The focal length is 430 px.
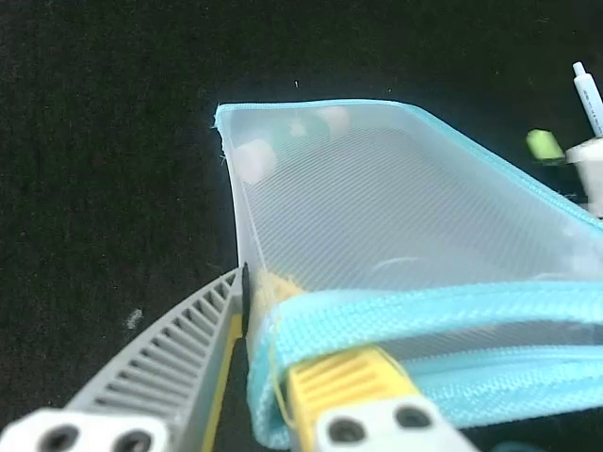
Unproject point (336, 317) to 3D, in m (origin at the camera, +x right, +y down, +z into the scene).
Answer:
(0.011, 0.023, 0.100)

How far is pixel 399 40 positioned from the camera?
30.1cm

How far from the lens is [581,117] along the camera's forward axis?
11.81 inches

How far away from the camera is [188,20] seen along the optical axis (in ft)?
0.970

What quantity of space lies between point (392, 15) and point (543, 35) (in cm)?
11.0

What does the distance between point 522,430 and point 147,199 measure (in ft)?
0.894

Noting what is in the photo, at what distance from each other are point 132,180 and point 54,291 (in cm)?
8.1

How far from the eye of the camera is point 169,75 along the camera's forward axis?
28.8 centimetres

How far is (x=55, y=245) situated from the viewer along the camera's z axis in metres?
0.264

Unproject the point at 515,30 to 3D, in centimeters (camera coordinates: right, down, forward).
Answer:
(16.1, -13.6, 30.8)

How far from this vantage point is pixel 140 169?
27.6cm

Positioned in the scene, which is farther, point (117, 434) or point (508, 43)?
point (508, 43)

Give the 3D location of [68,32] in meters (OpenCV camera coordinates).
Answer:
(-0.150, -0.127, 0.289)

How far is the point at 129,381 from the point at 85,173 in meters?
0.219

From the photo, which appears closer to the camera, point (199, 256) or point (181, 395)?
point (181, 395)

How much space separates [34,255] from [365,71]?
0.244m

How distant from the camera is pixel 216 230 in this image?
271 mm

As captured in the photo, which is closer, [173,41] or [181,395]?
[181,395]

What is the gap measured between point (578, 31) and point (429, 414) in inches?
13.61

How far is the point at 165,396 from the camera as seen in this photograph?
3.31 inches

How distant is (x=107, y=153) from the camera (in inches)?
10.88
